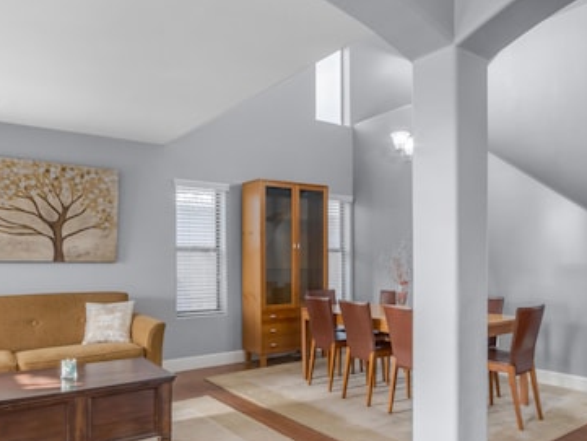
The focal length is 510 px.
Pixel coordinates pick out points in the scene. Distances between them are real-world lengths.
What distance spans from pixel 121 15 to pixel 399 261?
4085mm

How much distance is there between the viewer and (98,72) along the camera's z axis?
3.60 metres

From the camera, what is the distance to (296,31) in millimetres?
2965

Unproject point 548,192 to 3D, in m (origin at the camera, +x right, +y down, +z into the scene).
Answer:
(2.41, -0.25, 4.73)

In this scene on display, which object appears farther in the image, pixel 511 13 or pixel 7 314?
pixel 7 314

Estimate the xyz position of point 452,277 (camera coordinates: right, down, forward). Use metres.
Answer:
(0.65, 0.23, 2.03)

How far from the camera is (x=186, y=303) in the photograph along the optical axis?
5.75m

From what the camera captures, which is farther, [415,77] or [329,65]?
[329,65]

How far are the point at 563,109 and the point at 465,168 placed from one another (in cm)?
420

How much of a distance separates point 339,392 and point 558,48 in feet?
14.4

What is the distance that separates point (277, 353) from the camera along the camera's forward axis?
5.76 m

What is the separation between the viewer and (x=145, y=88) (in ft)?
12.9

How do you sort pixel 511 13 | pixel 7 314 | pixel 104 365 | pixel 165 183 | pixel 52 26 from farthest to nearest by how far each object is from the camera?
pixel 165 183
pixel 7 314
pixel 104 365
pixel 52 26
pixel 511 13

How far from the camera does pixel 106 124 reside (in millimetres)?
4894

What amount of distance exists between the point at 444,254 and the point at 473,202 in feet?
0.82

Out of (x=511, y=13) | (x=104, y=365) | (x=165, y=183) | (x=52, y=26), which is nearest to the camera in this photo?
(x=511, y=13)

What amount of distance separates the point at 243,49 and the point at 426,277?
1.87 meters

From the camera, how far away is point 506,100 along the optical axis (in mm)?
6066

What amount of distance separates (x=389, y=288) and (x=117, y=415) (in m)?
4.19

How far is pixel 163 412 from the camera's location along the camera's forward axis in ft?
10.2

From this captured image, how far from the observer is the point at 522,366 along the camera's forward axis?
11.6ft

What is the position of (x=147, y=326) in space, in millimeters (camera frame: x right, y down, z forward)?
(-1277, 938, 4499)

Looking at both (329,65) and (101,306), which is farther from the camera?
(329,65)
